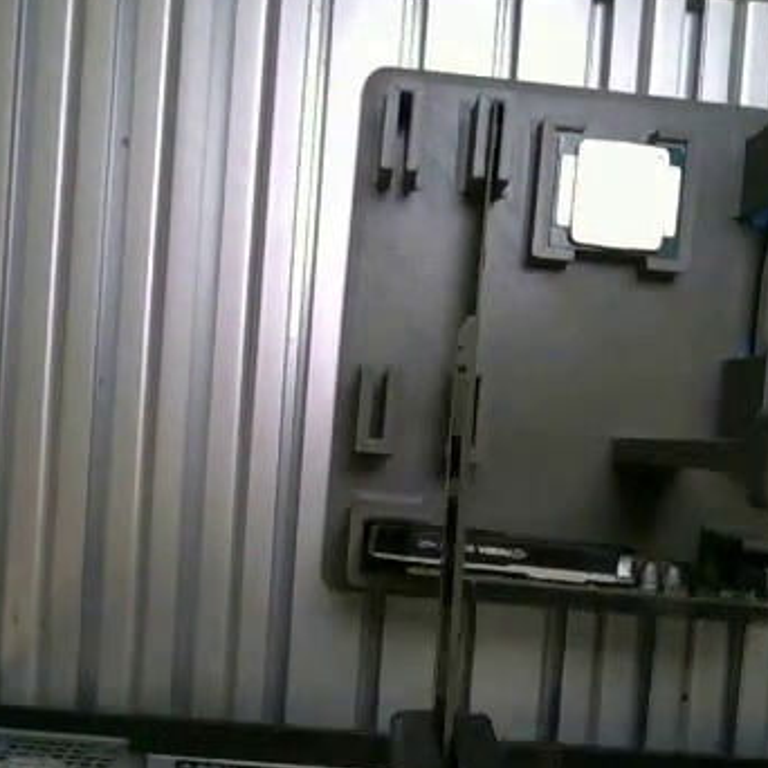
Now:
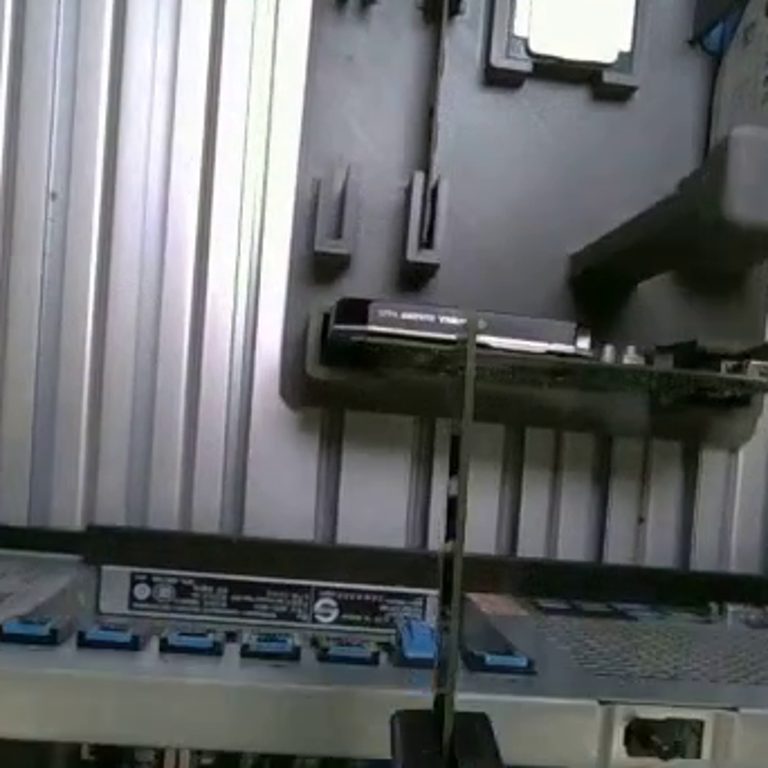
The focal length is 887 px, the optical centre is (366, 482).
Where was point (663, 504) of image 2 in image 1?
[707, 681]
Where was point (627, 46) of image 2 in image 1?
[672, 231]
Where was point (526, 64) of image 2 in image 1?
[568, 252]
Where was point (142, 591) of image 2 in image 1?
out of view
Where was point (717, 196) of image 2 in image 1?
[761, 474]
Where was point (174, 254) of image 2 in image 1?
[218, 440]
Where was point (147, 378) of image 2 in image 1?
[191, 561]
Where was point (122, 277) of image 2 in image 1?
[167, 463]
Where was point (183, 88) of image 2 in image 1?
[227, 276]
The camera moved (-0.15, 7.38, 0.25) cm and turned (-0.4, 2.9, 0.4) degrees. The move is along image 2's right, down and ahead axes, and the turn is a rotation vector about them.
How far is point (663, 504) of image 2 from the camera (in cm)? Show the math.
Same point in image 1: (707, 681)
Lens distortion: small
Without the rotation = (707, 681) rotated by (0.4, -2.9, -0.4) degrees = (657, 669)
Shift in y = 669 − 504 = 165 px
Pixels from centre = 669 − 482 = 187 px
Depth = (focal length × move down − pixels from centre × move ahead) / shift = (887 × 7.38 − 187 × 0.25) / 165 = (6546.06 − 46.75) / 165 = 6499.31 / 165 = 39.4 cm
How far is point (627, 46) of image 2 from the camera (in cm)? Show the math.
Same point in image 1: (672, 231)
Lens distortion: small
Without the rotation = (672, 231) rotated by (0.4, -2.9, -0.4) degrees = (621, 226)
Shift in y = 226 − 46 = 180 px
Pixels from centre = 226 − 482 = -256 px
Depth = (focal length × move down − pixels from centre × move ahead) / shift = (887 × 7.38 − (-256) × 0.25) / 180 = (6546.06 − (-64)) / 180 = 6610.06 / 180 = 36.7 cm
